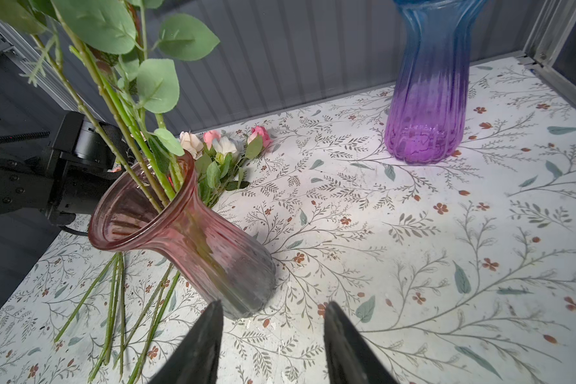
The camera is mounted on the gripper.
How far laterally do the gripper fingers have to travel to be aligned with the pink vase at column 220, row 259?
A) 5 cm to the right
B) 5 cm to the left
B
The pink vase at column 220, row 259 — how far ahead of the fingertips along the approach axis?
A) 5 cm
B) 11 cm
C) 22 cm
B
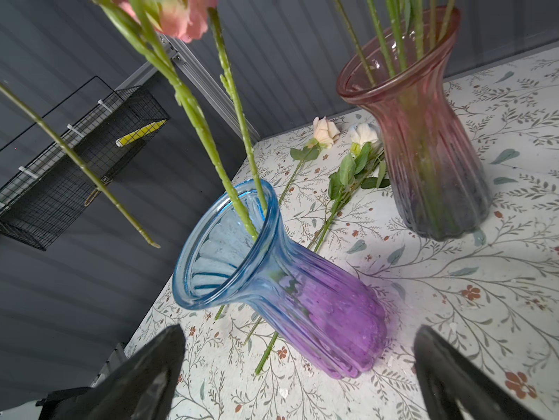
How far laterally do the gripper fingers have to travel to be aligned with the stem at column 368, row 72?
A) 7 cm to the left
B) 7 cm to the right
B
The stem at column 368, row 72 — how far ahead of the fingertips along the approach axis?
A) 93 cm
B) 19 cm
C) 43 cm
B
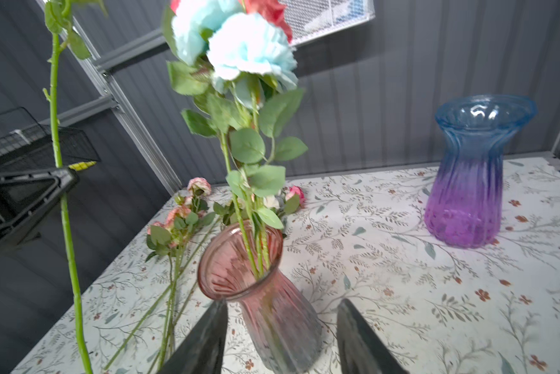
How far laterally do the gripper fingers have to travel to be aligned with the blue-to-purple vase at column 465, row 166?
A) 27 cm to the left
B) 27 cm to the right
B
The pink vase at column 281, row 319 — how far ahead of the fingertips along the approach axis?
A) 10 cm
B) 6 cm
A
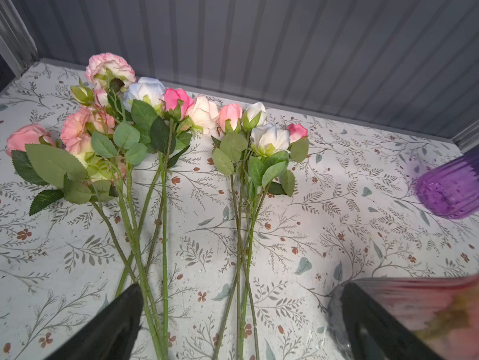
How far laterally do the gripper fingers have to travel to be aligned with the white bloom at column 270, row 138?
A) 6 cm to the right
B) 6 cm to the left
A
The white bloom at column 270, row 138 — how far ahead of the fingertips along the approach axis?
A) 18 cm
B) 30 cm
B
